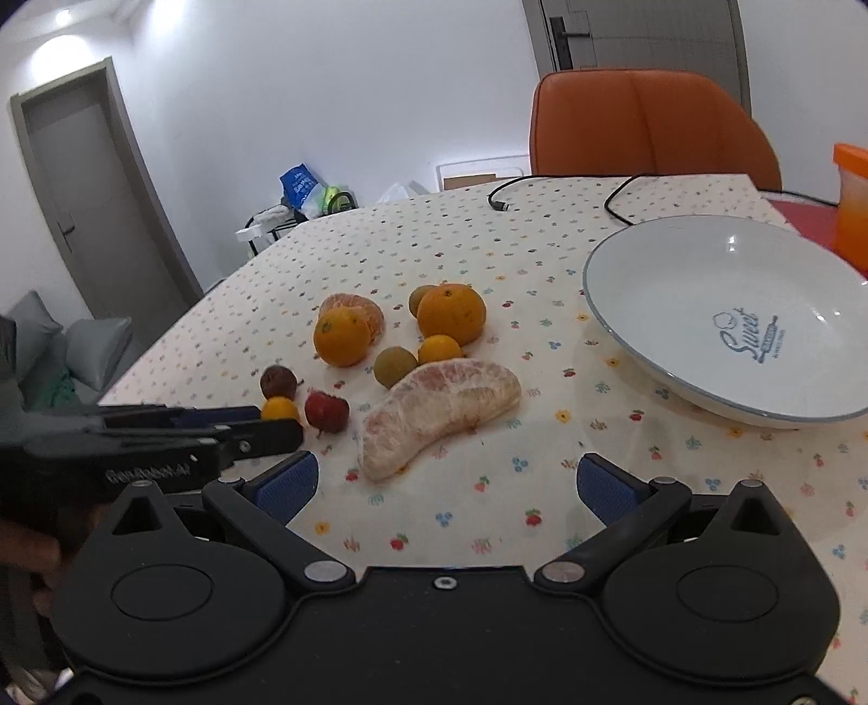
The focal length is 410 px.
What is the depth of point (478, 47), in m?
1.30
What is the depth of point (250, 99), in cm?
165.6
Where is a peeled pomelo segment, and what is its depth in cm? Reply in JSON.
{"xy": [447, 397], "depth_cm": 20.1}
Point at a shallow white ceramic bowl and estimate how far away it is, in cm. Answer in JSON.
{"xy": [746, 316], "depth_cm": 20.6}
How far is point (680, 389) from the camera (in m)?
0.15
